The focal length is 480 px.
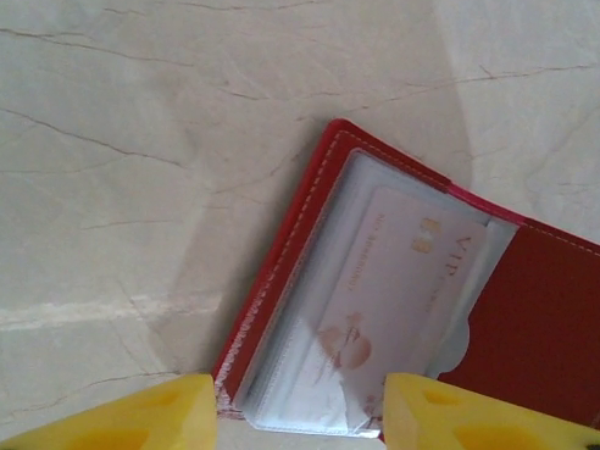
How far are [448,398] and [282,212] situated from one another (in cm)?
8.6

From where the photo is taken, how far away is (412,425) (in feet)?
0.243

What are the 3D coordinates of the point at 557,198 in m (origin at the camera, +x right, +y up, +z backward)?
(0.112, 0.012, -0.208)

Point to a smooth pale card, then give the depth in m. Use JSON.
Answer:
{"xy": [400, 277], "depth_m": 0.161}

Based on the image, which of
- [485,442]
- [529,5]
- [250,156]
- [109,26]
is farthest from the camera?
[529,5]

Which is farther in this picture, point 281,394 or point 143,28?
point 281,394

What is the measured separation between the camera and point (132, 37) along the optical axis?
0.390ft

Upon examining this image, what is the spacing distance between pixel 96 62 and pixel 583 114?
0.614 ft

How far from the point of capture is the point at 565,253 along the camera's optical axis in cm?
15.2

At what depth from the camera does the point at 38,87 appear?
11.4cm

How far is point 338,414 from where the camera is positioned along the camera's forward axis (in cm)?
16.9

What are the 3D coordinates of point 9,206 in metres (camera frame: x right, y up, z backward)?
(-0.073, 0.005, -0.119)

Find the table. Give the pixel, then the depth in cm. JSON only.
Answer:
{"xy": [96, 106], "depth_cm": 12.0}

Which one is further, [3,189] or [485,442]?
[3,189]

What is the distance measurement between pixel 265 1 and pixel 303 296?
0.285 feet

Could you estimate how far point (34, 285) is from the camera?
0.127 m

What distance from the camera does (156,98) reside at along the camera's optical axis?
12.6cm

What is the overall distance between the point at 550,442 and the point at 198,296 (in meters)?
0.107

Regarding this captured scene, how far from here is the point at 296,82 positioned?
14.1 centimetres
